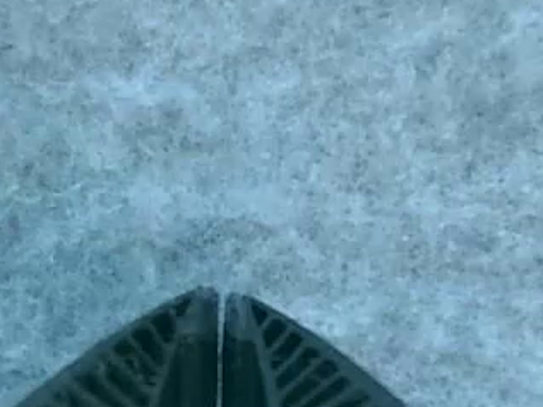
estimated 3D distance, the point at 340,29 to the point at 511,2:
3 cm
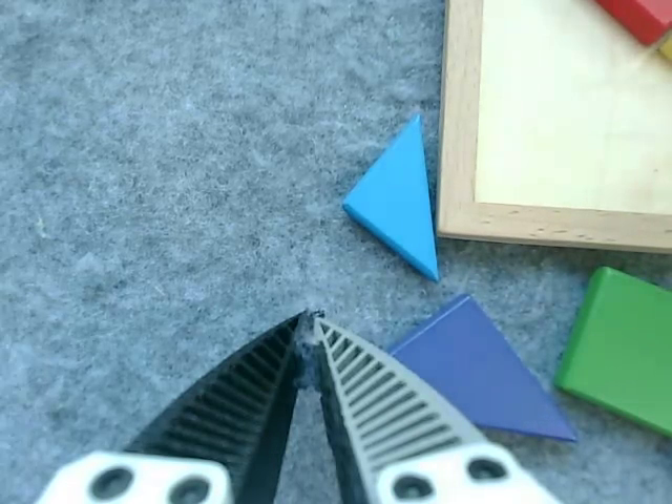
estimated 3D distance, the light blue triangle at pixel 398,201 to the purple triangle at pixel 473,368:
5 cm
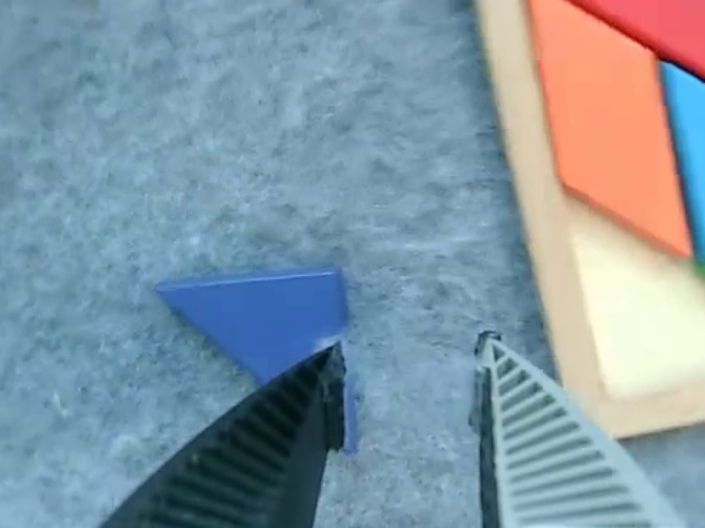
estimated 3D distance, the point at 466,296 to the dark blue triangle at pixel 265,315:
5 cm
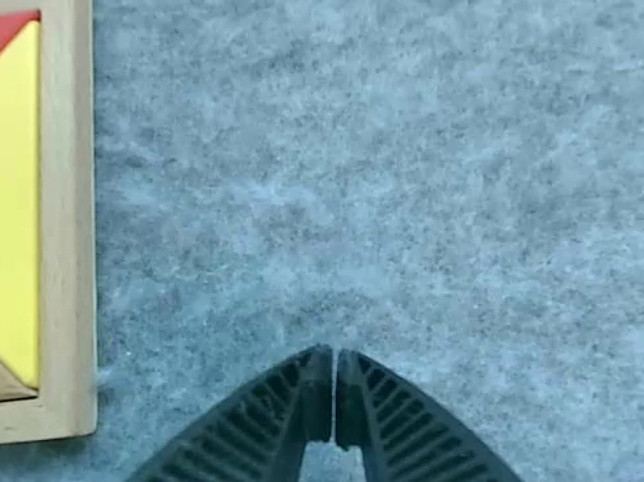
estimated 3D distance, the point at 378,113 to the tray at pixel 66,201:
8 cm
